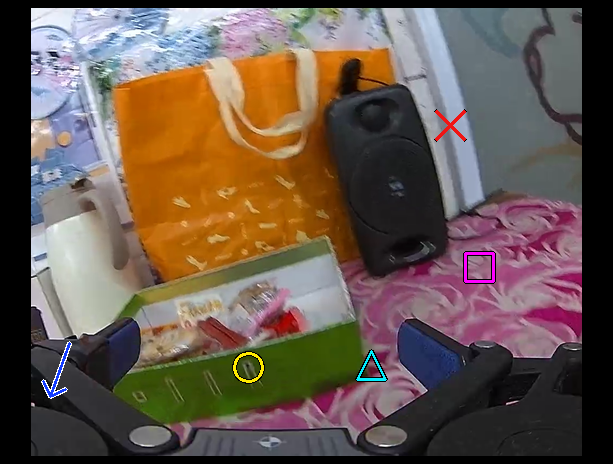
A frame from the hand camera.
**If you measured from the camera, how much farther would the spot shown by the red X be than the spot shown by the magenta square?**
15.0 cm

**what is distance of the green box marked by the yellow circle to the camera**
30.1 cm

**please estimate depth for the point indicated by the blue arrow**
6.7 cm

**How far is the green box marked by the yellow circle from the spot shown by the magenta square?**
28.1 cm

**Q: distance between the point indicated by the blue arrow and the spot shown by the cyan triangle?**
29.2 cm

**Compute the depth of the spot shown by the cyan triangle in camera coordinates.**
32.6 cm

